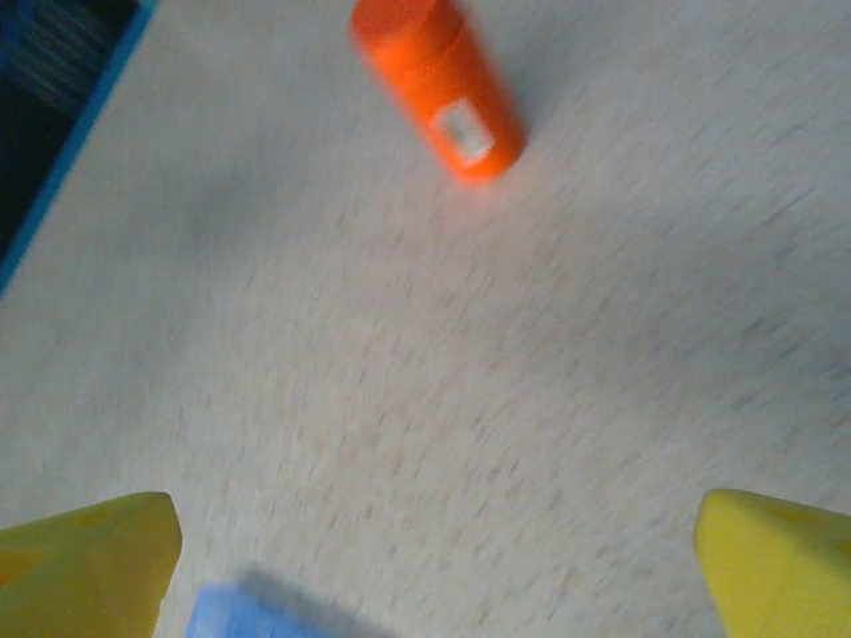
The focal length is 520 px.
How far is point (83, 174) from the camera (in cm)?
59.0
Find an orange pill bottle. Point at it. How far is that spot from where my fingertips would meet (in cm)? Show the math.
Where the fingertips would meet: at (435, 517), depth ~ 9.3 cm
Orange pill bottle: at (418, 45), depth ~ 22.5 cm
Forward = object depth - fingertip depth = 22.5 - 9.3 = 13.2 cm
Right of the fingertips ~ -0.5 cm
Down from the fingertips ~ -15.6 cm
Straight-line distance = sqrt(forward**2 + right**2 + down**2) = sqrt(13.2**2 + (-0.5)**2 + (-15.6)**2) = 20.4 cm
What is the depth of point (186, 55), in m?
0.568
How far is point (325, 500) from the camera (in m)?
0.285
